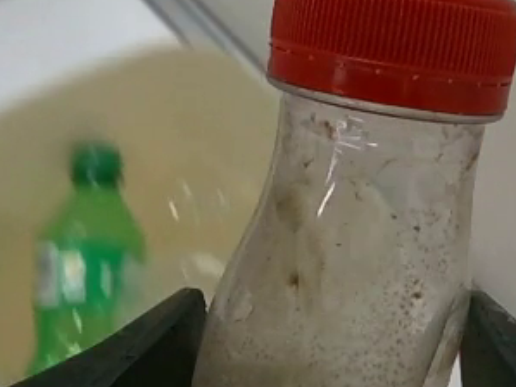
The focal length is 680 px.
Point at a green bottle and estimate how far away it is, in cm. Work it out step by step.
Position in the image: (90, 256)
Opposite edges: (36, 256), (141, 263)
Size in the image = sqrt((141 - 36)^2 + (263 - 256)^2) = 105 px
Actual size ≈ 5.6 cm
Depth = focal length * actual size / size in the image = 680 * 5.6 / 105 = 36.3 cm
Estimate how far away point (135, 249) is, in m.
0.39
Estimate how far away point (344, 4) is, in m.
0.10
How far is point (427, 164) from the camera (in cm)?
10.5
